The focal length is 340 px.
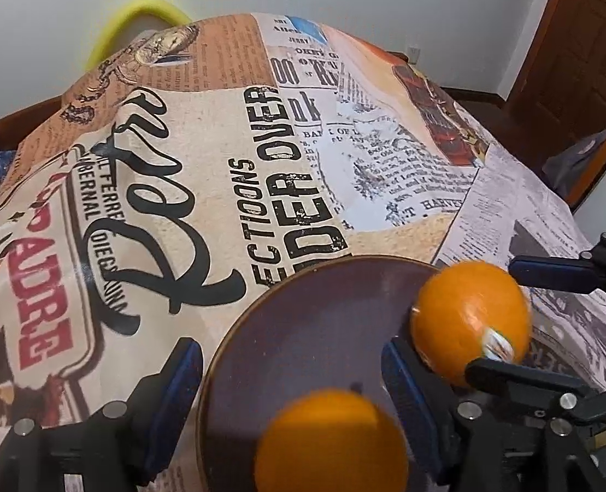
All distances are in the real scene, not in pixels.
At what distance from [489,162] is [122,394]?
40.6 cm

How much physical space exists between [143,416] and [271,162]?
9.84 inches

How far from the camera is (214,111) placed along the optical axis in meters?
0.323

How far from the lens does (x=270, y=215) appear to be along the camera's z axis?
249 mm

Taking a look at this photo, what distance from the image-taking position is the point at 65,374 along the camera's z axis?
13.2 centimetres

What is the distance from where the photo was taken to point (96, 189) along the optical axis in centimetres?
22.3

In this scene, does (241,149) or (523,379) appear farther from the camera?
(241,149)

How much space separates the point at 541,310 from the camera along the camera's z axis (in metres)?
0.210

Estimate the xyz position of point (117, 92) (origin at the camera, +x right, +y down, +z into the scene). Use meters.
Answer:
(-0.235, -0.199, 0.350)

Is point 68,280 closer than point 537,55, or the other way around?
point 68,280

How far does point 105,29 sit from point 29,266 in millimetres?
1198

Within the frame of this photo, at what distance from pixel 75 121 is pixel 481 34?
6.622 ft

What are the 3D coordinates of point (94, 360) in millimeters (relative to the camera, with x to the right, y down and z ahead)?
(-107, 58, 142)

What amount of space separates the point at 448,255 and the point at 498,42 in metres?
2.106

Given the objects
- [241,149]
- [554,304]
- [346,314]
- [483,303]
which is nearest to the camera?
[483,303]

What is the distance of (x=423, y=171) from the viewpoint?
0.288 metres

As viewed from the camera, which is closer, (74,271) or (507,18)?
(74,271)

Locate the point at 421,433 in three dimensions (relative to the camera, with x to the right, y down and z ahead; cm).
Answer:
(3.1, 4.8, 7.3)

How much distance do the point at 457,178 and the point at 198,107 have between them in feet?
0.897

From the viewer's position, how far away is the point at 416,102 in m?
0.403

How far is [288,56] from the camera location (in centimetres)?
40.6

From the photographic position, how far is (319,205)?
264 millimetres

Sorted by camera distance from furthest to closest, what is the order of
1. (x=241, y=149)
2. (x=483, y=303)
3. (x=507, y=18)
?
(x=507, y=18)
(x=241, y=149)
(x=483, y=303)
